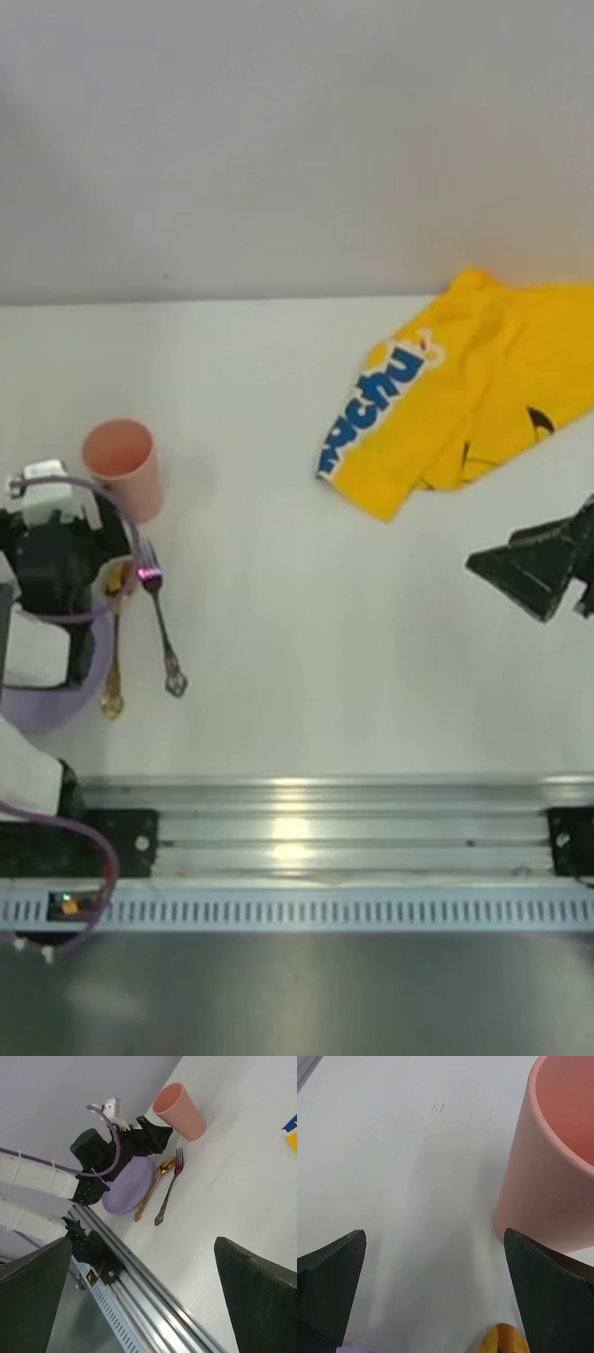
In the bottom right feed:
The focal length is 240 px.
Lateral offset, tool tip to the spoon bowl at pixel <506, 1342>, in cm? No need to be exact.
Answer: Right by 5 cm
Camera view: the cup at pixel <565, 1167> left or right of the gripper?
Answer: Right
